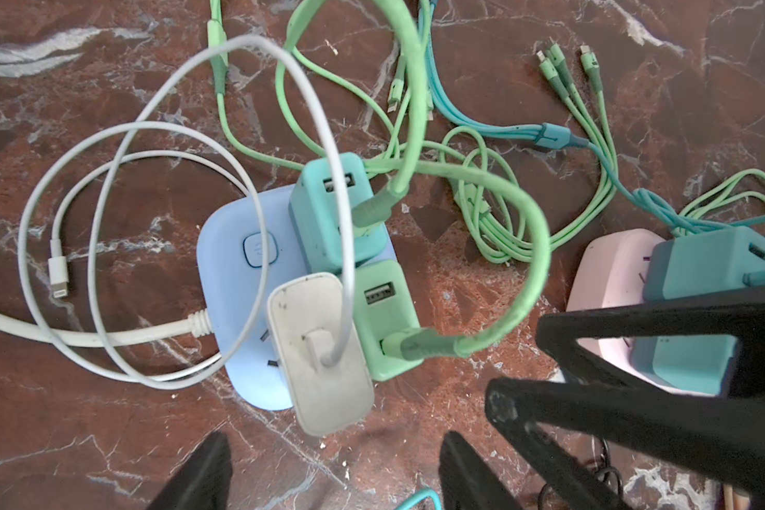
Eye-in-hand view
Seen from the wrist camera, the teal plug @ [312, 200] sits off the gripper axis vertically, at 45 millimetres up.
Measured sideways from the fingers, the position of the teal plug @ [312, 200] is 7 millimetres to the left.
The approach-axis offset between the TCP and the teal plug @ [312, 200] is 66 millimetres.
